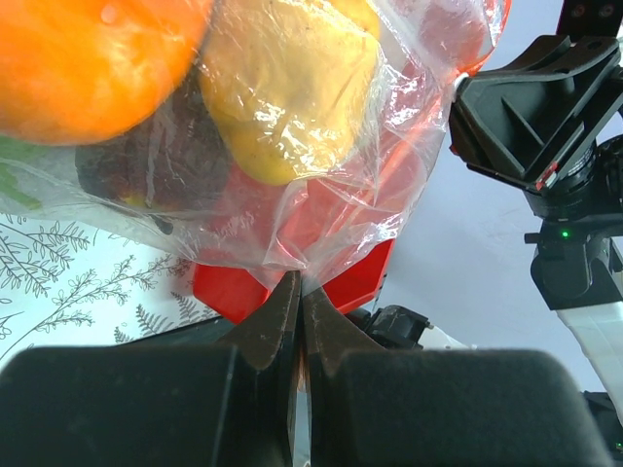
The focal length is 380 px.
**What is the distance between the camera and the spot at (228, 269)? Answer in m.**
About 0.274 m

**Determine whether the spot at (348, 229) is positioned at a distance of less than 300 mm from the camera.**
Yep

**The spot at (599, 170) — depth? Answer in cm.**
About 29.0 cm

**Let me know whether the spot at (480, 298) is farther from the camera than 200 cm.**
Nope

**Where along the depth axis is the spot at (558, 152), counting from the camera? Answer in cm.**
About 23.6 cm

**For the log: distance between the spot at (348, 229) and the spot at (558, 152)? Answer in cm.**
About 18.8 cm

